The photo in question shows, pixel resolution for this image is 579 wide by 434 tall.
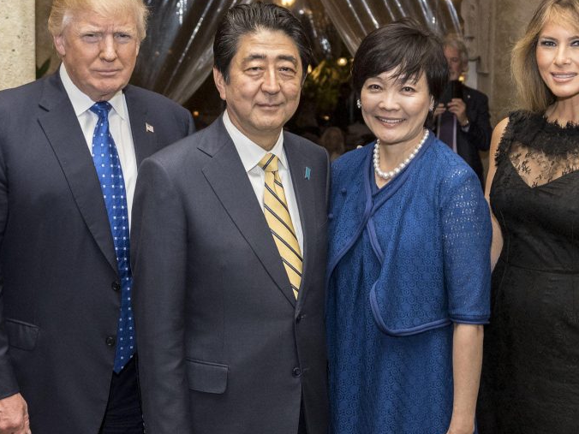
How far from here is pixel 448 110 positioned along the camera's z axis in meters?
5.77

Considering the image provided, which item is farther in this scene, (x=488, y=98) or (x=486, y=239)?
(x=488, y=98)

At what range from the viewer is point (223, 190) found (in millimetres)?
2230

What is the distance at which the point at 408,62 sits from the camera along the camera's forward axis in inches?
91.5

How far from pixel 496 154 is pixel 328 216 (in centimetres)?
53

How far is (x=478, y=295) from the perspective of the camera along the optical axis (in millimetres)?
2282

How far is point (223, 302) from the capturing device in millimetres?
2221

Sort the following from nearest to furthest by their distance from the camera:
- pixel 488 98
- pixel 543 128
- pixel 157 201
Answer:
pixel 157 201 → pixel 543 128 → pixel 488 98

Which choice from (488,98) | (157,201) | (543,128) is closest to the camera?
(157,201)

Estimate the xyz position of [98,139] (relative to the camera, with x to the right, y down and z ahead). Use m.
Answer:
(-0.48, -0.19, 2.51)

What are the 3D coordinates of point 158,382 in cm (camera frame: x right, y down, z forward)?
(-29, 36, 218)

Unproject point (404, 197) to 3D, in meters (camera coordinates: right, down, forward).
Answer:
(0.27, -0.05, 2.35)

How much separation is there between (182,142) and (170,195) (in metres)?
0.17

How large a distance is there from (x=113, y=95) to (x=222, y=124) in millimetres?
399

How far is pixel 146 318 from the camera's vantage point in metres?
2.17

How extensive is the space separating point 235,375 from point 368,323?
35 centimetres

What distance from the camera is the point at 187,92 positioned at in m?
6.45

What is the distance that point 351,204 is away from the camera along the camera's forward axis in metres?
2.45

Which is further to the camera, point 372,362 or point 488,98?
point 488,98

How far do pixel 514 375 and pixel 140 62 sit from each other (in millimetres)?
4320

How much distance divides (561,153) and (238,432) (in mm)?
1051

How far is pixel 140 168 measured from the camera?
2238 millimetres

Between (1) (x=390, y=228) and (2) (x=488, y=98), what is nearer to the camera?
(1) (x=390, y=228)
